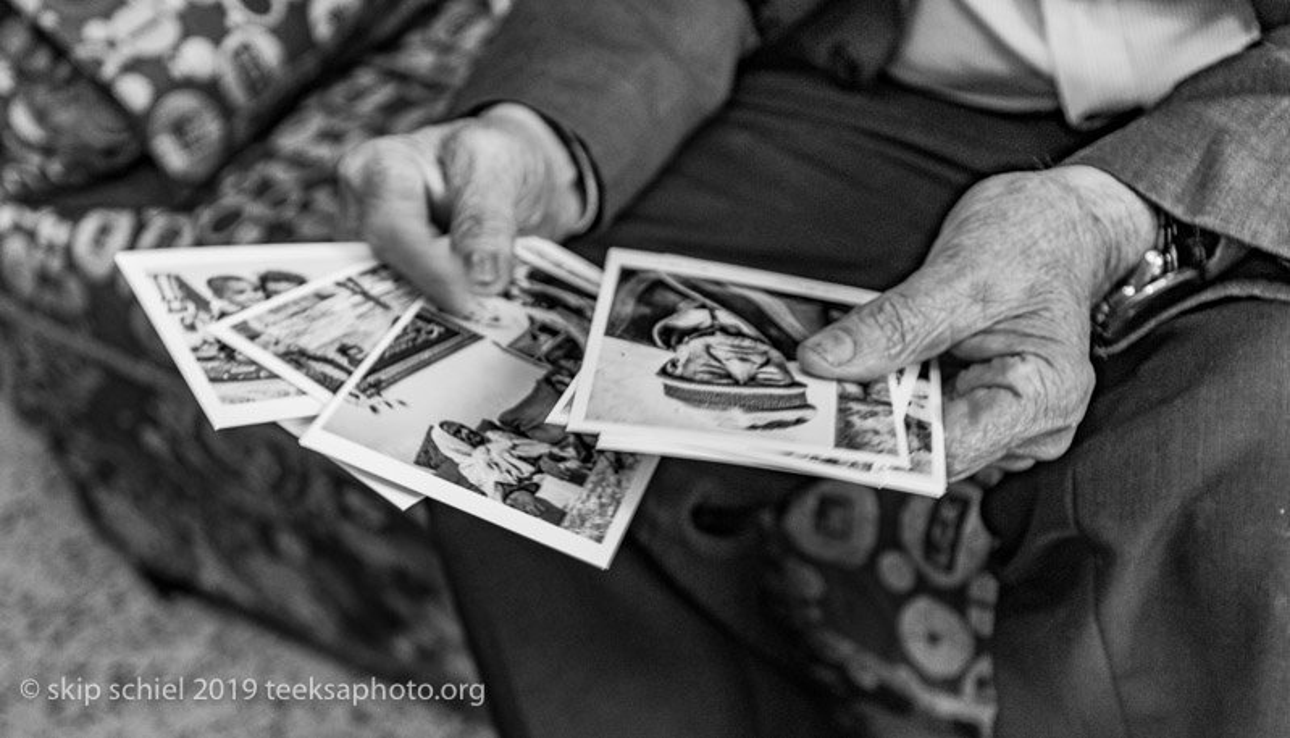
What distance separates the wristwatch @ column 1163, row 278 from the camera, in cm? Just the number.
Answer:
64.0
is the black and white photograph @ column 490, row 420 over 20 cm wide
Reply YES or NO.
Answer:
NO.
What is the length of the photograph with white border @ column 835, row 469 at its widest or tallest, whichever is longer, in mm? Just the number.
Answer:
125
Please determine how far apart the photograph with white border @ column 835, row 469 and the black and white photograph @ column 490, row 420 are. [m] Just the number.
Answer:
0.144
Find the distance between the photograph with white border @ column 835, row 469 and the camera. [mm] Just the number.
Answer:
564
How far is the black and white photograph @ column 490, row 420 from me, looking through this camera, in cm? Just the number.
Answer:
62.5
